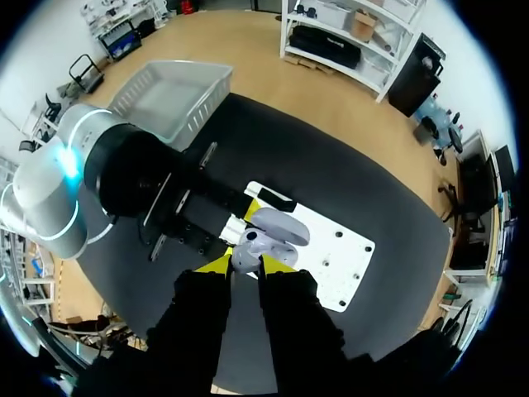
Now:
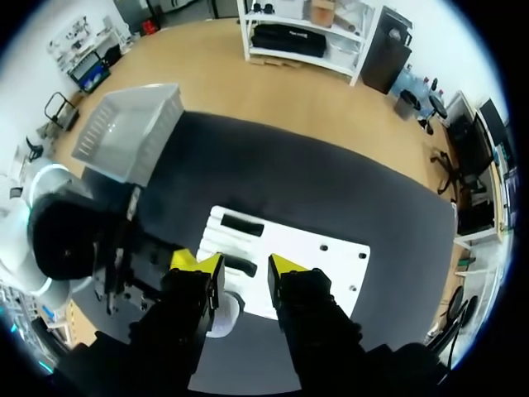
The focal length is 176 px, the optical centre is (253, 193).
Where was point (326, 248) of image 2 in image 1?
[340, 235]
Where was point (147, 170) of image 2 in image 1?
[189, 138]
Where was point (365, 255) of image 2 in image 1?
[370, 250]
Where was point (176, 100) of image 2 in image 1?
[227, 81]
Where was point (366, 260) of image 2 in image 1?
[370, 253]
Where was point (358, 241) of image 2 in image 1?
[366, 236]
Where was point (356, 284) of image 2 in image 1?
[359, 273]
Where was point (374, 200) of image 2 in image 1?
[384, 205]
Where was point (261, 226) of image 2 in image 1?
[294, 203]
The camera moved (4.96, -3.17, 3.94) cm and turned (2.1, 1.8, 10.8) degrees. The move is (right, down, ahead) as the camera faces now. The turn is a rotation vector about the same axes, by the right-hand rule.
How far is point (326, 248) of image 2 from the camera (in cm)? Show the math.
Match in image 1: (340, 235)
Lens distortion: too large to triangulate
Depth by eye ≈ 25.9 cm
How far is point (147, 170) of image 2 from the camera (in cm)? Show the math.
Match in image 1: (189, 138)
Lens distortion: too large to triangulate
Depth by eye ≈ 31.6 cm
